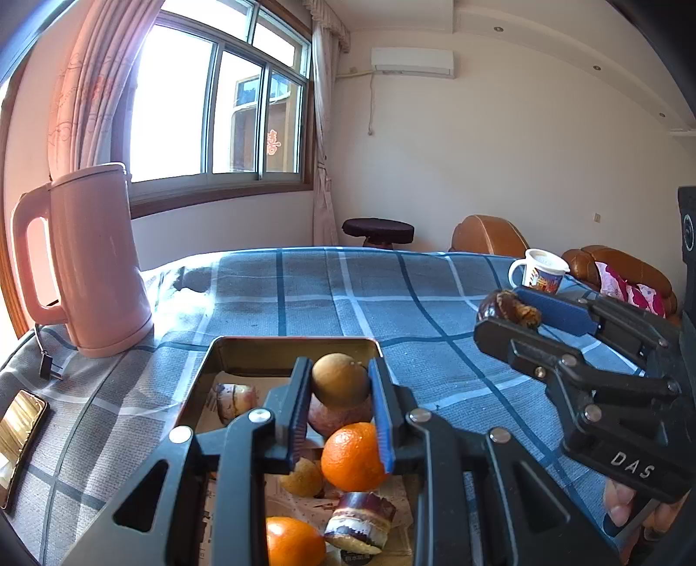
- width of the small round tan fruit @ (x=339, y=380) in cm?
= 2.4
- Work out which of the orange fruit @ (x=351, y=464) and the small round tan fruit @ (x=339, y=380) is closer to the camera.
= small round tan fruit
